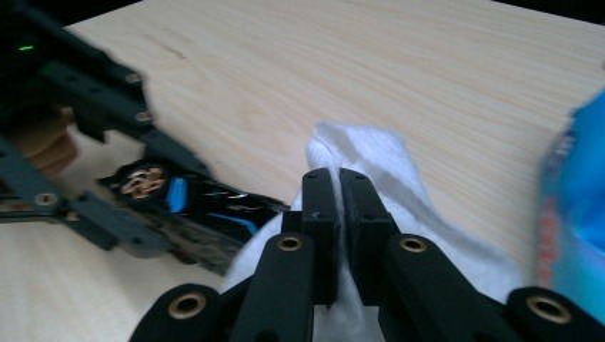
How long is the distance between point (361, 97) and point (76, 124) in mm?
206

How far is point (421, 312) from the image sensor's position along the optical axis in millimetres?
50

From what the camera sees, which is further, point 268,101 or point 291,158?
point 268,101

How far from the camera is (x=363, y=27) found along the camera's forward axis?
1.176 ft

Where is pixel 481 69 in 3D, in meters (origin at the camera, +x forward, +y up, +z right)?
(0.290, 0.096, 0.169)

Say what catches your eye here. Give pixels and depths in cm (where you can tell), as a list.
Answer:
- blue wipes pack (578, 214): 13.1 cm
- white tissue (371, 153)

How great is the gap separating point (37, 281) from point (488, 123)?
31.8 cm

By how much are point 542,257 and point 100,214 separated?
203mm

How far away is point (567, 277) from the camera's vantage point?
0.12m

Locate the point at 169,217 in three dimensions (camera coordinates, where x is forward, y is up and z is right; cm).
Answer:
(12.6, -1.9, -5.4)

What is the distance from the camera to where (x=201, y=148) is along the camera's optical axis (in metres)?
0.24

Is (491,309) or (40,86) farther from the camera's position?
(40,86)

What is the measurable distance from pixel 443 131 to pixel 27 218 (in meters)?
0.25

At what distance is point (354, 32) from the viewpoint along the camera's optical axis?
0.35 m

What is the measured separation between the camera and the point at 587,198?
0.13 meters

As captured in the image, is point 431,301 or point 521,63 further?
point 521,63

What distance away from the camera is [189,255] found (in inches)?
6.38

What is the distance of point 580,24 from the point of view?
337 millimetres
